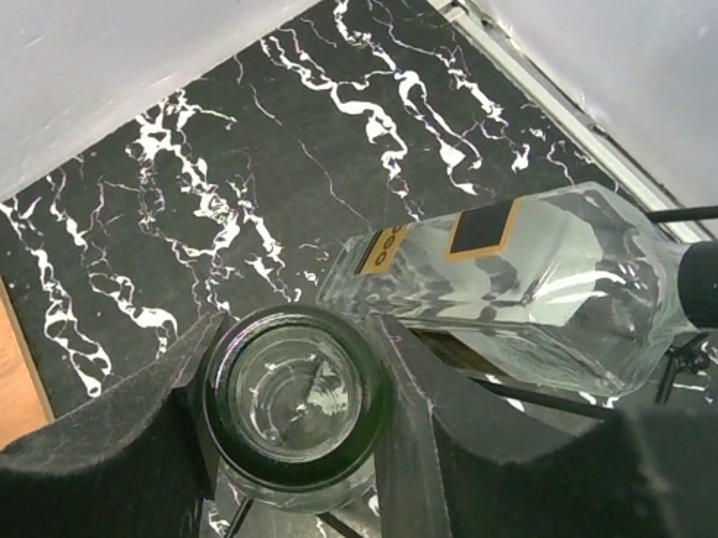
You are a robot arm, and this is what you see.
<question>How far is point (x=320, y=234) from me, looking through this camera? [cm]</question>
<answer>around 45.3 cm</answer>
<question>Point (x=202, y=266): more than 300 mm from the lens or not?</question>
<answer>yes</answer>
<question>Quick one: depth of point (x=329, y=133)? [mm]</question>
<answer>around 484 mm</answer>
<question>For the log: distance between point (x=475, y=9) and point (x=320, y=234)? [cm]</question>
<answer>around 23.6 cm</answer>
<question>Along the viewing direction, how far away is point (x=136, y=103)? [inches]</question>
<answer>around 20.4 in</answer>
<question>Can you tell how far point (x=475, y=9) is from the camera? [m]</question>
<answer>around 0.522 m</answer>
